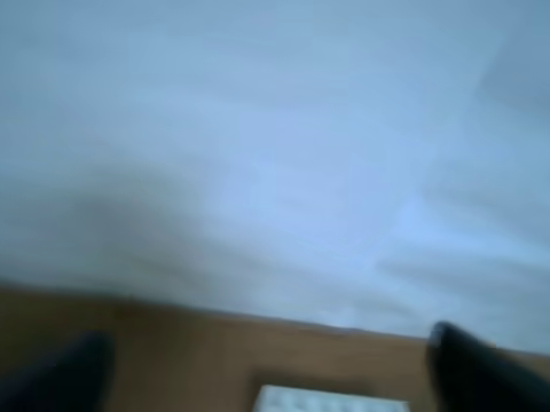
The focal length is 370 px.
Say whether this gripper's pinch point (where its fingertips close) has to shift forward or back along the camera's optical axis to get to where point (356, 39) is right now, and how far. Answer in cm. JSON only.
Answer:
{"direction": "forward", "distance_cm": 21.9}

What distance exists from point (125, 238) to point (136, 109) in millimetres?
196

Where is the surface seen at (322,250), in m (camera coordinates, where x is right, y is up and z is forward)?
(0.062, -0.058, 0.489)

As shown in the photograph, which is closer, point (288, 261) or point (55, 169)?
point (55, 169)

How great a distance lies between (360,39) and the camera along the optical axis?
1.036 ft

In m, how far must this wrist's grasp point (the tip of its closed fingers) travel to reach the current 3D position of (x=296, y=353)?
0.506

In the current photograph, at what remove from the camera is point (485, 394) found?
0.082 m

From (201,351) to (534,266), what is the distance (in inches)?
18.83

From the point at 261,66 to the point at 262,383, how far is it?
423 mm

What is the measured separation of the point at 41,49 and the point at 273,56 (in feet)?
0.683

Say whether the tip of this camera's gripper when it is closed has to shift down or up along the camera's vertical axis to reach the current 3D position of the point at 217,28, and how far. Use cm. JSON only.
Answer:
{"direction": "up", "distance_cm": 18.7}

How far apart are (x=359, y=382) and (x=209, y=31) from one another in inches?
19.98

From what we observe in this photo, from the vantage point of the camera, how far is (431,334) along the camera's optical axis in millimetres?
619

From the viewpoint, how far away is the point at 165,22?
0.311 m

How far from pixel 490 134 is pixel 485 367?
353mm

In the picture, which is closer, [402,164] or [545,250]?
[402,164]

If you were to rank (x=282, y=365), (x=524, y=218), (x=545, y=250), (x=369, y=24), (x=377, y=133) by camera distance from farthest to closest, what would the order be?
(x=282, y=365) → (x=545, y=250) → (x=524, y=218) → (x=377, y=133) → (x=369, y=24)

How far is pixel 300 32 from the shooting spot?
31.3 cm

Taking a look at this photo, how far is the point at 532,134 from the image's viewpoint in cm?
37.1

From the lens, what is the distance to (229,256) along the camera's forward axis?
50.6cm

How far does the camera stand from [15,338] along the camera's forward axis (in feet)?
1.668

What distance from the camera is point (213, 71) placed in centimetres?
33.7

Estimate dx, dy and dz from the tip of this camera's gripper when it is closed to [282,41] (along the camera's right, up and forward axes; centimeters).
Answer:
(0.8, 17.7, 22.2)

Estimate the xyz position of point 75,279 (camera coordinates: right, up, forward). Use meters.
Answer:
(-0.301, -0.111, 0.551)

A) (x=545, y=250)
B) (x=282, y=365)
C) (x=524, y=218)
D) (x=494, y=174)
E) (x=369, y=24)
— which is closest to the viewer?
(x=369, y=24)

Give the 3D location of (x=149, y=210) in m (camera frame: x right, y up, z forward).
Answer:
(-0.153, -0.005, 0.451)

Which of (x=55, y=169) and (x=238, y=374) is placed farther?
(x=238, y=374)
